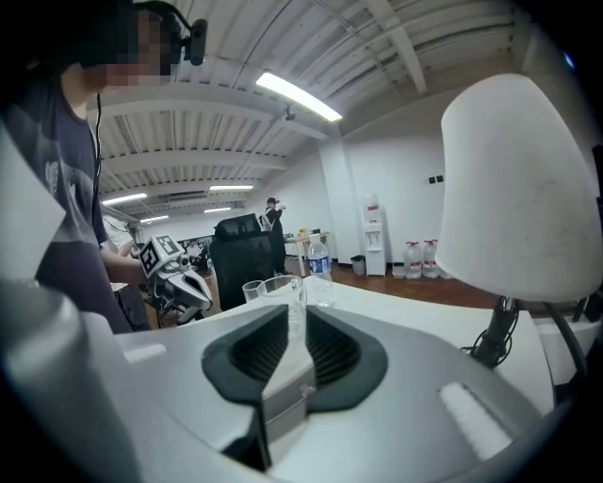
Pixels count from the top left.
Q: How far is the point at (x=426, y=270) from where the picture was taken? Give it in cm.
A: 160.7 centimetres.
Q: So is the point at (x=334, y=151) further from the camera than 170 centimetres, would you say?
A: Yes.
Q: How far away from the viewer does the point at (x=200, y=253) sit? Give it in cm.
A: 360.2 centimetres.
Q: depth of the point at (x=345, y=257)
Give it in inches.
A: 109.8 inches.
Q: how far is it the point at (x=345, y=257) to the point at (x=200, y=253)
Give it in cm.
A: 387.3 centimetres.
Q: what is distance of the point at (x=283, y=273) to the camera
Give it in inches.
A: 114.0 inches.
